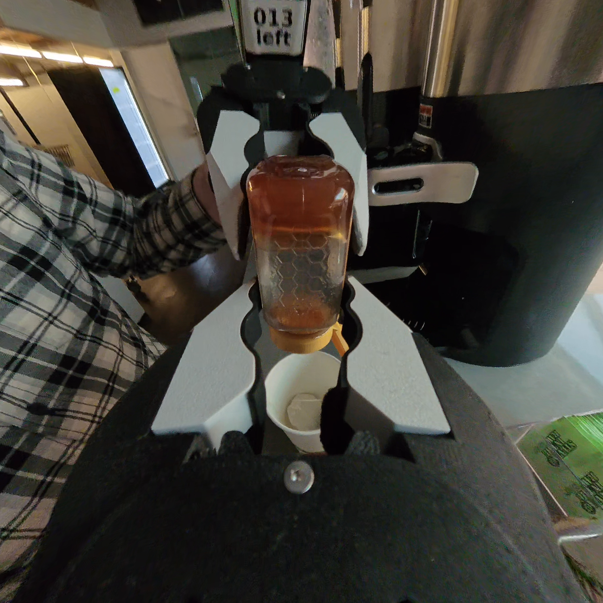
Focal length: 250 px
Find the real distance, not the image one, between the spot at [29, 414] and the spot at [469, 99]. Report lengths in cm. 43 cm
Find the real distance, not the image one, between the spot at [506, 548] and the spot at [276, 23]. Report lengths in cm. 25 cm
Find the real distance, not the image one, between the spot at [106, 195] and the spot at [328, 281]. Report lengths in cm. 37 cm
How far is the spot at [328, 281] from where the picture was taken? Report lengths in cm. 11 cm
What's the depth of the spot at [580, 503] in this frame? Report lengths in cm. 22 cm
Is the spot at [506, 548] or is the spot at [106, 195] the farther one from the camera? the spot at [106, 195]
